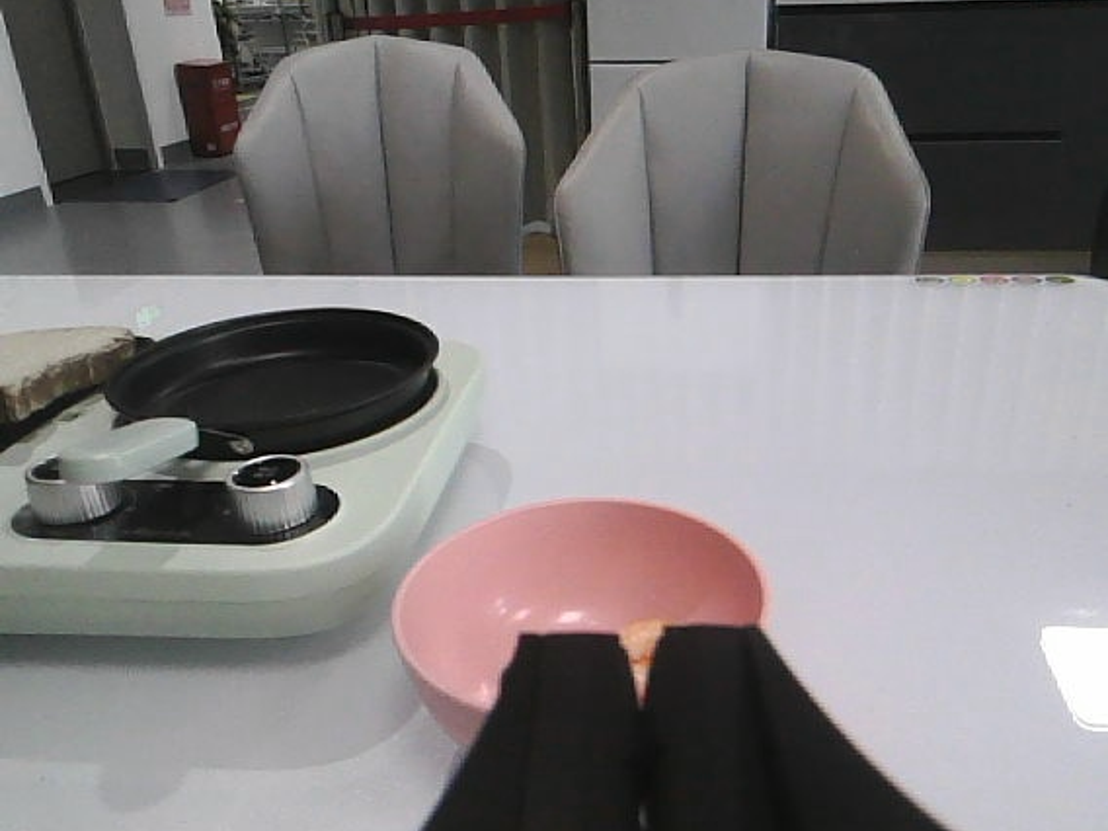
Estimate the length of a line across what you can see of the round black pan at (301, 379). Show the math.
Real span ≈ 15.3 cm
Edge pixels: (109, 401), (431, 367)
Span in the image = √((431 − 109)² + (401 − 367)²) = 324 px
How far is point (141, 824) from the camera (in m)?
0.33
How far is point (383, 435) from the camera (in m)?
0.46
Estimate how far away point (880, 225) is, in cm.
119.7
